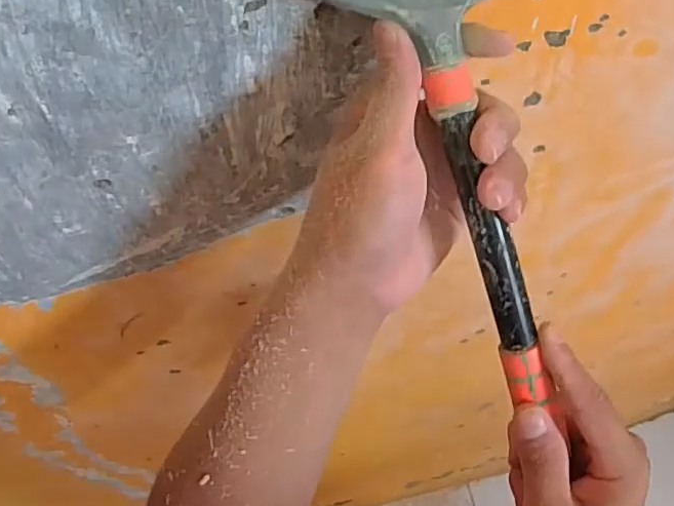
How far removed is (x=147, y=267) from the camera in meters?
0.433

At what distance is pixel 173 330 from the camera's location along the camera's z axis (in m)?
0.526

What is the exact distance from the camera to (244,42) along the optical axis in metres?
0.289

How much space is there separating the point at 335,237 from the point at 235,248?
0.601 feet

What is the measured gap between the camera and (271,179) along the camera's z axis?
38.1 centimetres

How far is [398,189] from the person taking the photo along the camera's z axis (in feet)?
0.862

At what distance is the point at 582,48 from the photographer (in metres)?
0.334

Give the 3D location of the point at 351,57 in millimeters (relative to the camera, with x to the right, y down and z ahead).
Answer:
(7, -100, 312)

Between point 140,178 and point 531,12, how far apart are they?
0.777 ft

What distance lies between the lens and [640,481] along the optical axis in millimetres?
276

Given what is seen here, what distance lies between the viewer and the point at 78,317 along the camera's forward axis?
47.3 centimetres

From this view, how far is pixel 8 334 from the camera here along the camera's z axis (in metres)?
0.471

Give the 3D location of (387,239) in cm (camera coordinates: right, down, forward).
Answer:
(2.2, -0.6, 27.0)

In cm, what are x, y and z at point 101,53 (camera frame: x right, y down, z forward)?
(-11.3, -9.3, 27.4)
